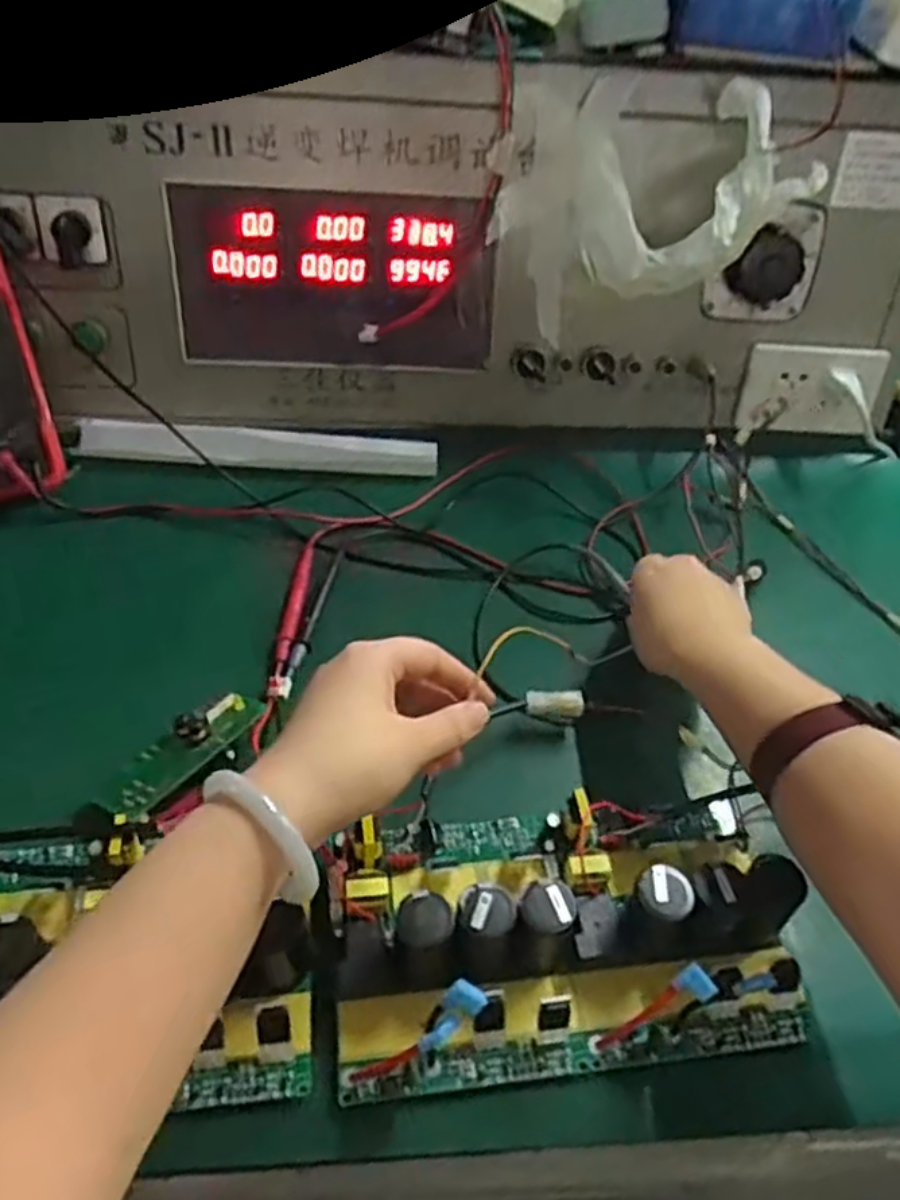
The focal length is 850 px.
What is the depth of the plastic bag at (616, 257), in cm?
62.9
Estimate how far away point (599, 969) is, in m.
0.419
